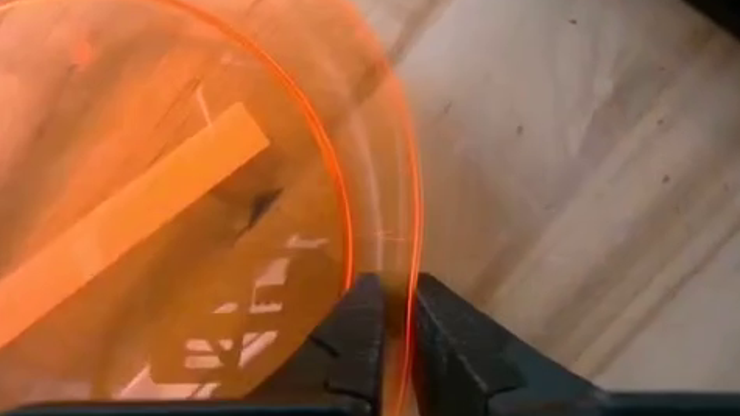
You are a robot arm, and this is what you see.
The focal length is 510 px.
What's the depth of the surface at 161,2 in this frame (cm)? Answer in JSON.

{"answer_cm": 12.2}

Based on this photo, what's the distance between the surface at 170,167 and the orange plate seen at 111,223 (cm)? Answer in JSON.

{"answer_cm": 2.1}

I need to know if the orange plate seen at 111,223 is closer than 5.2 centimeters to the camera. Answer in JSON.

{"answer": false}

